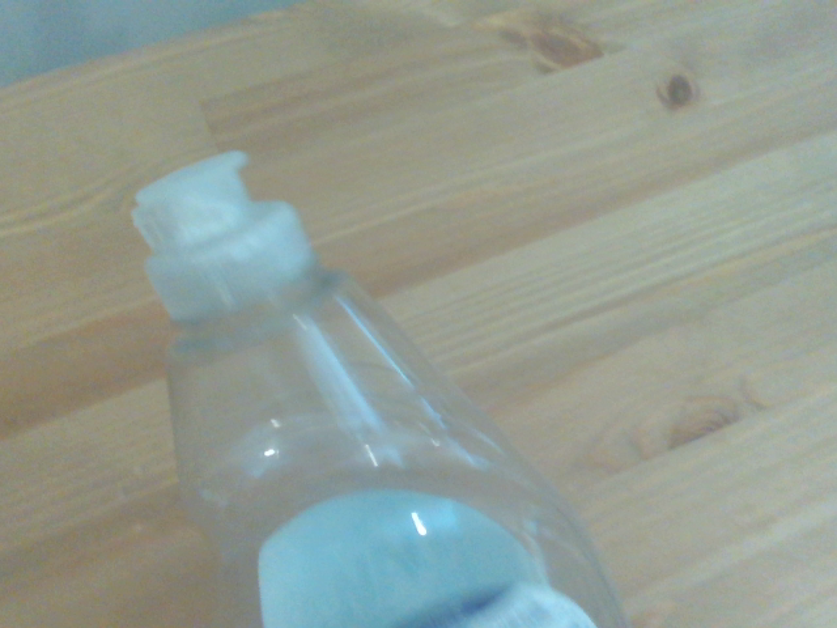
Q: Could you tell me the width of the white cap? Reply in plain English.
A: About 2.7 inches across.
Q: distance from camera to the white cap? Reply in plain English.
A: I'd estimate 13.4 inches.
